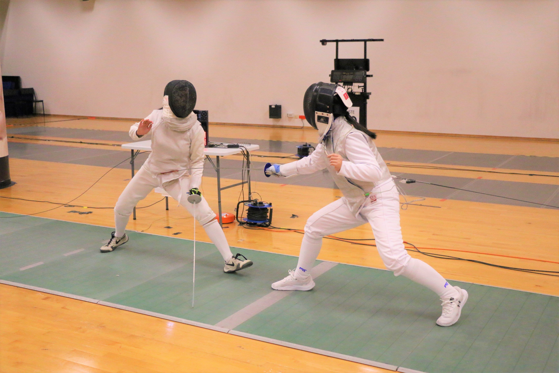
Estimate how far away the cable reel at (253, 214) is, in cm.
419.9
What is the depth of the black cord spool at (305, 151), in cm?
577.0
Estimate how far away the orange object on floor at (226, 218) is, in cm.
427.7
